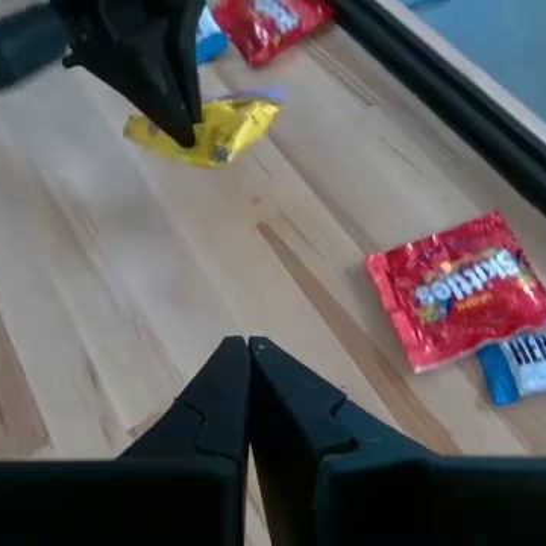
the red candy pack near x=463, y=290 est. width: 8.1 cm
